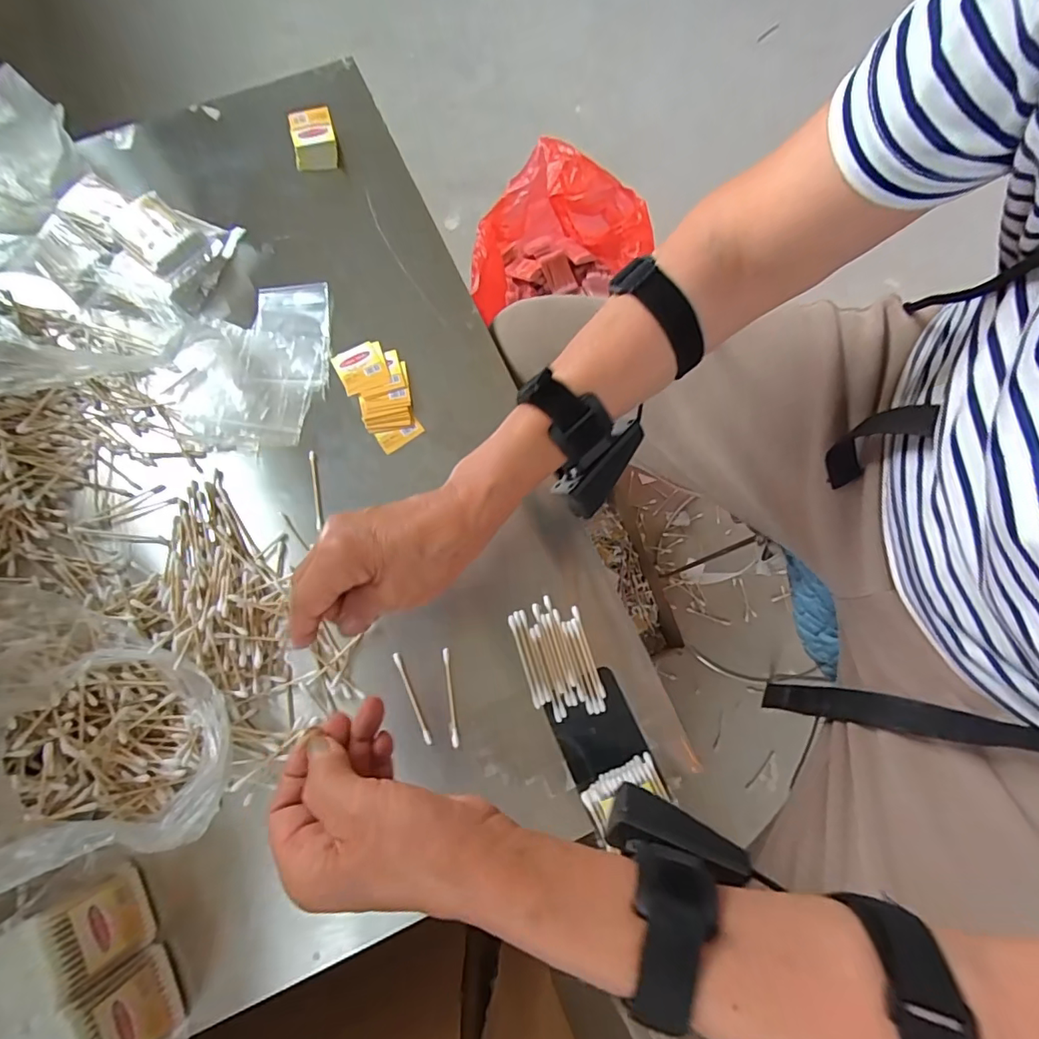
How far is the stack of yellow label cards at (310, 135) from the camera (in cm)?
52.4
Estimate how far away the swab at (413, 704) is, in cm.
40.5
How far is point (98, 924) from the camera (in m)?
0.332
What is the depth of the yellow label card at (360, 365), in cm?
47.4
